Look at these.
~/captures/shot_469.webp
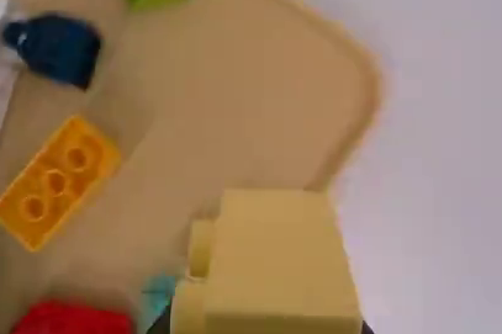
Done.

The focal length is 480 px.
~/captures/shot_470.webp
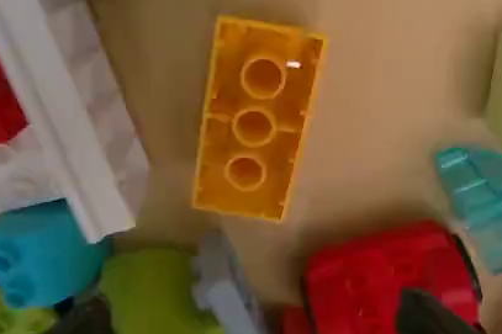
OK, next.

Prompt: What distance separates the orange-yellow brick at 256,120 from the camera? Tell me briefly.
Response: About 0.152 m.

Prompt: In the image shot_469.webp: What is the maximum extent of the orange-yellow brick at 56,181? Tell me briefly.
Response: 0.067 m or so.

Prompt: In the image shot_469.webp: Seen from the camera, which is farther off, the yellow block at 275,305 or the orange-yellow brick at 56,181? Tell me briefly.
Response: The orange-yellow brick is deeper.

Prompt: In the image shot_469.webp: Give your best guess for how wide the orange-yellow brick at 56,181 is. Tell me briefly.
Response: About 0.032 m, judging by the image.

